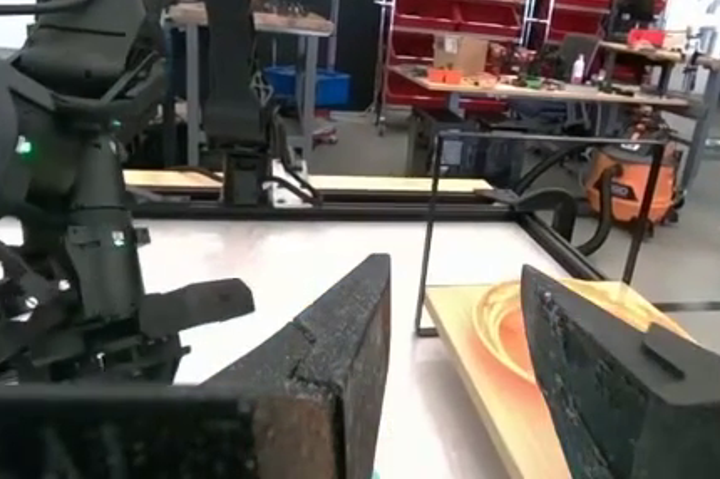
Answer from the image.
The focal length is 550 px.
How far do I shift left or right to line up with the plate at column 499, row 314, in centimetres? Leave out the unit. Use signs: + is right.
+6.4
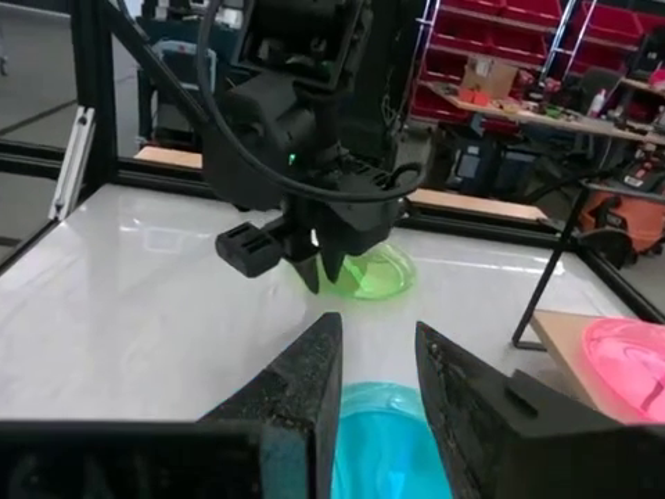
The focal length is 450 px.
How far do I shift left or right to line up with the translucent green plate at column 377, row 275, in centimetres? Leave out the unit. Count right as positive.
+4.6
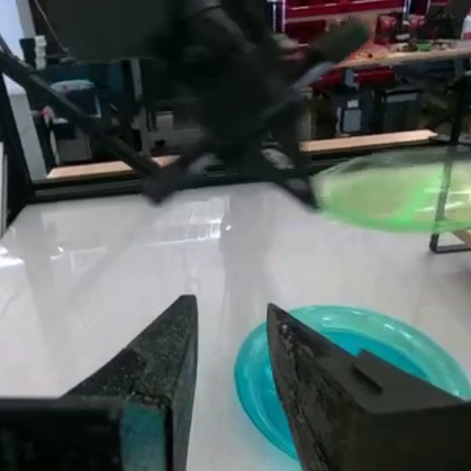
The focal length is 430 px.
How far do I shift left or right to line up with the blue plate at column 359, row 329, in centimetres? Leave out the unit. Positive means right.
+13.0
